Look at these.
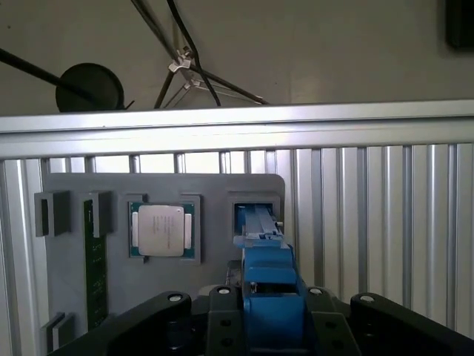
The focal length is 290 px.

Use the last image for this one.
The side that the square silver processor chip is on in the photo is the left.
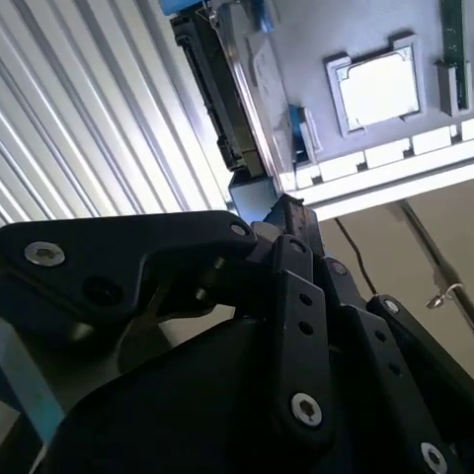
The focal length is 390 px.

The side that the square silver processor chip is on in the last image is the right.
